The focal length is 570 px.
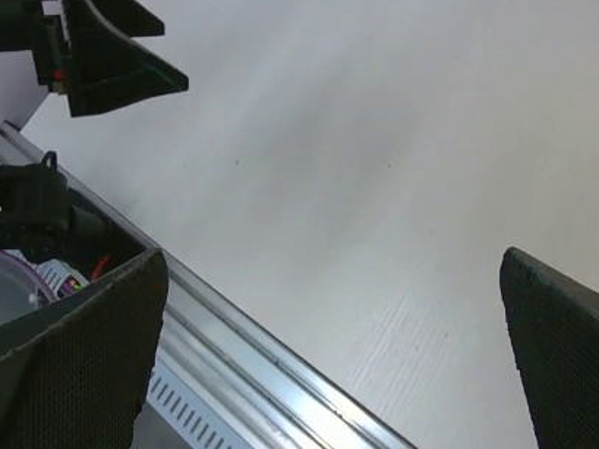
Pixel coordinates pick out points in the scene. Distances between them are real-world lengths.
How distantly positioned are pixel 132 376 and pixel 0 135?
2.830 ft

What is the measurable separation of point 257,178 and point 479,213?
0.825ft

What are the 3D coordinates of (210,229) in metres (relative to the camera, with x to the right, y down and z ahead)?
(-0.099, 0.005, 0.654)

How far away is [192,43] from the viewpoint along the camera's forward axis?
0.767 meters

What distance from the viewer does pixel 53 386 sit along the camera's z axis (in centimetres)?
9.5

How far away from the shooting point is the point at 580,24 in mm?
541

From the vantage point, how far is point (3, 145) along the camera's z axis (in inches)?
33.82

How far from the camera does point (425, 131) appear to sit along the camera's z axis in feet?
1.895

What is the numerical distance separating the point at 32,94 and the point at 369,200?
0.597 meters

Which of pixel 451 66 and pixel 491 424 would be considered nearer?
pixel 491 424

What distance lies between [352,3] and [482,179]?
0.936ft

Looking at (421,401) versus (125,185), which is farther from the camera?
(125,185)

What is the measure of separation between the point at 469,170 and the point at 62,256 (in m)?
0.445

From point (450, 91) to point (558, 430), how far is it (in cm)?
51.4

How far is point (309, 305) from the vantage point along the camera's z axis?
1.877ft

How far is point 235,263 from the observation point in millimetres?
625

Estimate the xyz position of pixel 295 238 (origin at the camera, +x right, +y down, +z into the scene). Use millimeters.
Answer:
(-4, 14, 604)

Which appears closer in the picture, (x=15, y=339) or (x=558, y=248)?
(x=15, y=339)

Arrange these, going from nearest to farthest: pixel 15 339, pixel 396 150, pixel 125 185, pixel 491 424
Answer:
1. pixel 15 339
2. pixel 491 424
3. pixel 396 150
4. pixel 125 185

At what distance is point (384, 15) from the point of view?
2.125ft

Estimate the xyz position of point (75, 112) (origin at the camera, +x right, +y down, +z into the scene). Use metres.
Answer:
(-0.151, -0.076, 0.393)

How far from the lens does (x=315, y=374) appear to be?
54.8 cm

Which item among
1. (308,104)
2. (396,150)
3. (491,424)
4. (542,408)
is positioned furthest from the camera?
(308,104)
